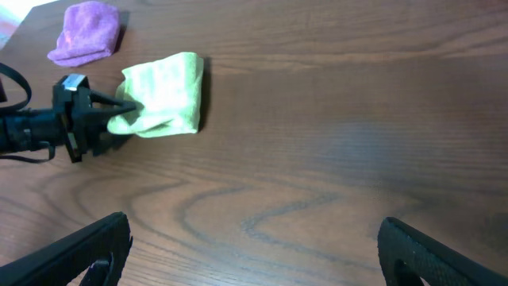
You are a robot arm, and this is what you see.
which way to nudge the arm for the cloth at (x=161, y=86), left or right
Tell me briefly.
Confirmed: left.
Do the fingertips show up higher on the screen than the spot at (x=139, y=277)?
Yes.
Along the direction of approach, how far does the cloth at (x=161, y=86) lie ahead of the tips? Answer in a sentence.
The cloth at (x=161, y=86) is 32.7 cm ahead.
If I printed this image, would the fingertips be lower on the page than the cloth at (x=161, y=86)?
Yes.
